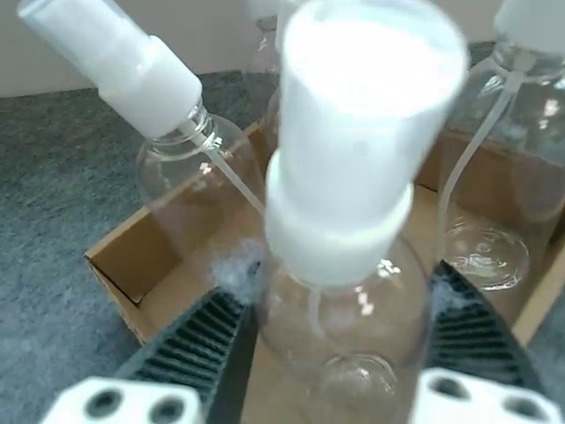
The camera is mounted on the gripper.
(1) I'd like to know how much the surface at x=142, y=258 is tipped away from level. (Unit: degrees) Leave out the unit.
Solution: 88
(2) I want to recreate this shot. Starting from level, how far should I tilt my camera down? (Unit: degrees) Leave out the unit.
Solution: 48
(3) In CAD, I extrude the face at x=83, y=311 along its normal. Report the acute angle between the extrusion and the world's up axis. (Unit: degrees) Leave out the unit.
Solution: 0
